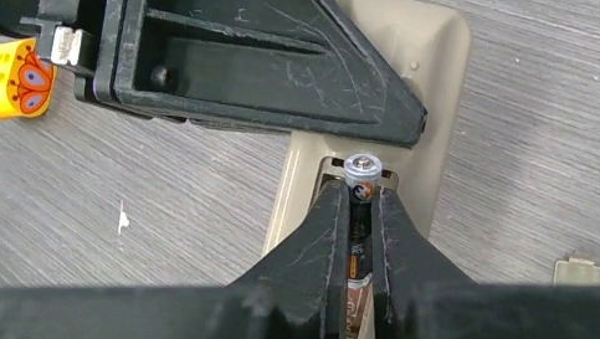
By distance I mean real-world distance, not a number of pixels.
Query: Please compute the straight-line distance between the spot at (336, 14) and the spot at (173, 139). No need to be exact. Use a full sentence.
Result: Taking depth into account, the spot at (336, 14) and the spot at (173, 139) are 26 centimeters apart.
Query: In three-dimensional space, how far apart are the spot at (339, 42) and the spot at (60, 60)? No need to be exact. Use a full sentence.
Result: The distance separating the spot at (339, 42) and the spot at (60, 60) is roughly 7 centimeters.
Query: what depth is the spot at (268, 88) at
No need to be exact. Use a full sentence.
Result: Along the camera's viewing axis, the spot at (268, 88) is 15 centimeters out.
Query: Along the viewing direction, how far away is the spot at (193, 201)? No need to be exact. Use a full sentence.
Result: The spot at (193, 201) has a depth from the camera of 37 centimeters.
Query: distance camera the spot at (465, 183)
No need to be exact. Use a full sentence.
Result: Looking through the camera, the spot at (465, 183) is about 29 centimeters away.
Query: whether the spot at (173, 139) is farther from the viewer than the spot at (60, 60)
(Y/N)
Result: Y
